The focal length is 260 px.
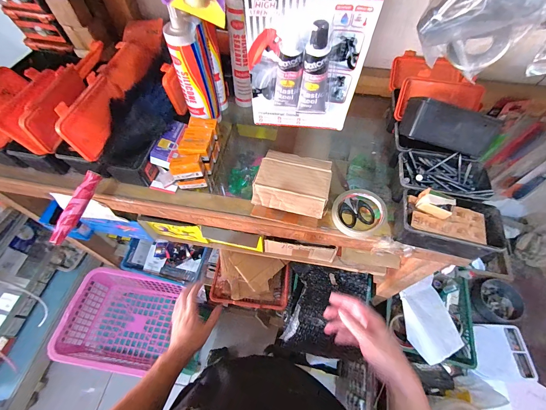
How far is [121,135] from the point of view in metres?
0.449

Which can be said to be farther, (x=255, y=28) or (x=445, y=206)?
(x=445, y=206)

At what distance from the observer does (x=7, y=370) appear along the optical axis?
1185mm

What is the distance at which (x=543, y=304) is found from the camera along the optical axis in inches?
34.95

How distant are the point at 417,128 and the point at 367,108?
24.5 cm

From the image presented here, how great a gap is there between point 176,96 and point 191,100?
0.131ft

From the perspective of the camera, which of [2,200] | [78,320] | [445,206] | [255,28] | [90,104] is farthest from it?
[78,320]

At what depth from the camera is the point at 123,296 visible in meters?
1.074

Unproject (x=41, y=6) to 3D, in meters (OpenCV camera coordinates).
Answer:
(-0.488, -0.417, 0.552)

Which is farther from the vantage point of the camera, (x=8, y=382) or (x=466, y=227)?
(x=8, y=382)

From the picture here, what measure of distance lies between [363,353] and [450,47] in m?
0.385

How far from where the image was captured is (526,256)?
0.858 meters

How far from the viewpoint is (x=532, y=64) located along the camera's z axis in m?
0.239

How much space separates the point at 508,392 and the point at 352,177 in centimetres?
70.7

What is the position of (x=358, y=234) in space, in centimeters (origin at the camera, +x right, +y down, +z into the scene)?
(14.7, 5.1, 45.0)

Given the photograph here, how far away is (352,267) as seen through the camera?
714mm

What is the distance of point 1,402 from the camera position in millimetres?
1114

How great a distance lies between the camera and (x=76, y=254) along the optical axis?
140.4cm

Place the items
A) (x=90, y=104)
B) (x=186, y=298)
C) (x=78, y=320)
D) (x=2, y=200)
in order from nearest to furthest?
(x=90, y=104) → (x=186, y=298) → (x=2, y=200) → (x=78, y=320)

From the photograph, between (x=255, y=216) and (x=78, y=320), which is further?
(x=78, y=320)

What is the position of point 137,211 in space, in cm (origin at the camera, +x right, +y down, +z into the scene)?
(-26.4, 1.2, 50.9)

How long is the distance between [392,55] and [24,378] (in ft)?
6.149

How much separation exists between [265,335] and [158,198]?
1.081 m
